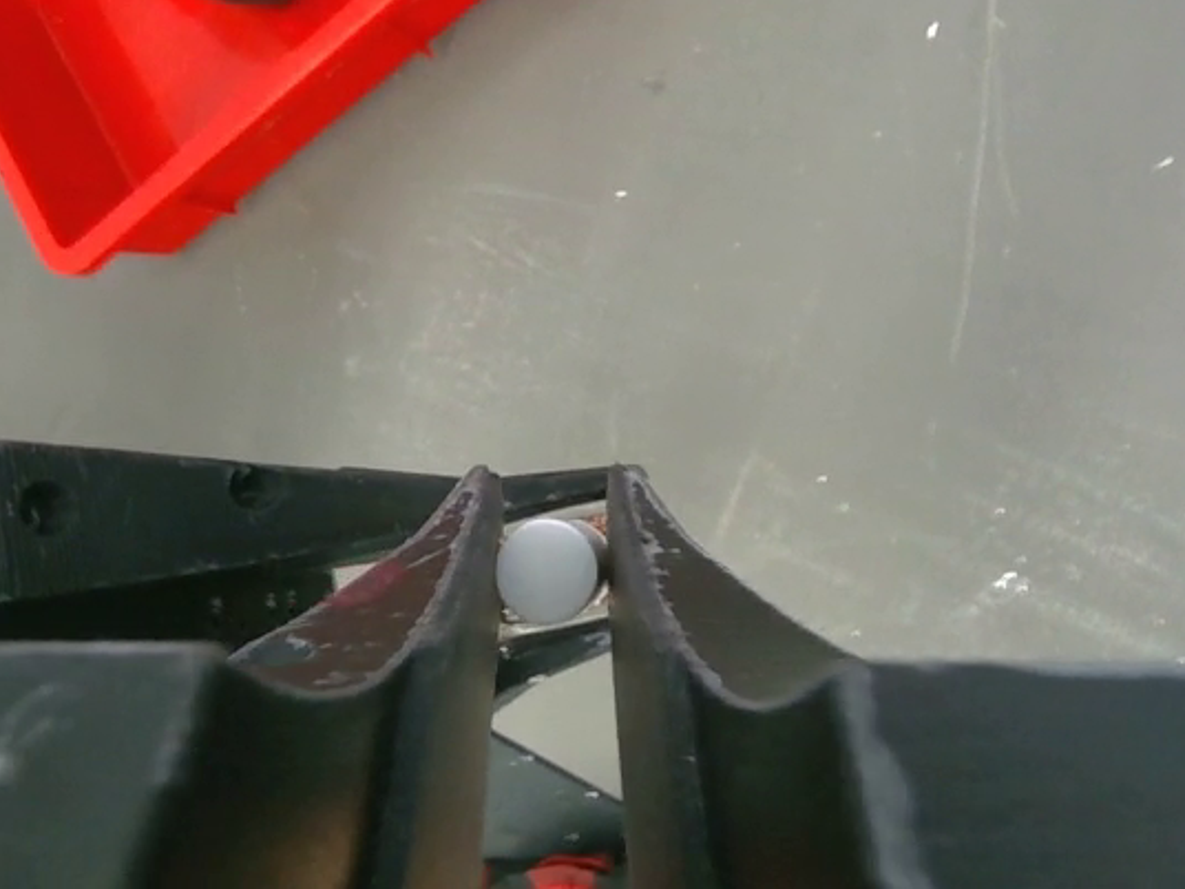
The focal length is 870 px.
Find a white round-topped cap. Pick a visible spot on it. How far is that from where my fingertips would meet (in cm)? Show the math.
Where the fingertips would meet: pixel (557, 483), depth ≈ 14.9 cm
White round-topped cap: pixel (547, 562), depth ≈ 13.0 cm
Forward = object depth − fingertip depth = 13.0 − 14.9 = -1.9 cm
Right of the fingertips ≈ -0.1 cm
Down from the fingertips ≈ 0.9 cm
Total distance = √(forward² + right² + down²) = √((-1.9)² + (-0.1)² + 0.9²) = 2.1 cm
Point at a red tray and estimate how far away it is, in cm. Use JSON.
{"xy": [133, 102], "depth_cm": 52.0}
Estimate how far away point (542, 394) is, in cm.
44.8
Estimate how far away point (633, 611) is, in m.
0.09
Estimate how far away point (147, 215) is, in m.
0.43
